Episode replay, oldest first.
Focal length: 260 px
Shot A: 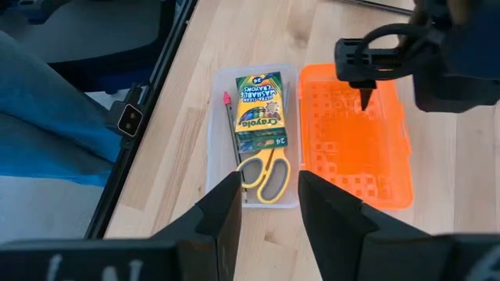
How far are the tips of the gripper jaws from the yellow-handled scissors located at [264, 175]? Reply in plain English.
About 262 mm from the yellow-handled scissors located at [264, 175].
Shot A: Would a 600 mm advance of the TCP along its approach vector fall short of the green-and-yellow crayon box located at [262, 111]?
no
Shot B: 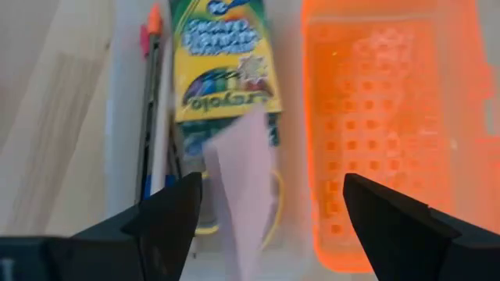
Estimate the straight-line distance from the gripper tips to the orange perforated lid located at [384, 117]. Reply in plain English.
165 mm away.
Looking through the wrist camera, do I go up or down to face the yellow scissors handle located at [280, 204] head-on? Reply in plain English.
Down, in the camera frame.
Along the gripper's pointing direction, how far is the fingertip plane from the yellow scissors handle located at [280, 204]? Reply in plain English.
It's 77 mm.
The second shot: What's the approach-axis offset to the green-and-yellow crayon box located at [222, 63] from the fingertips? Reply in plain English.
82 mm along the approach axis.
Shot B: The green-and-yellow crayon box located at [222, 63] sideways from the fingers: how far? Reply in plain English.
Estimate: 27 mm left.
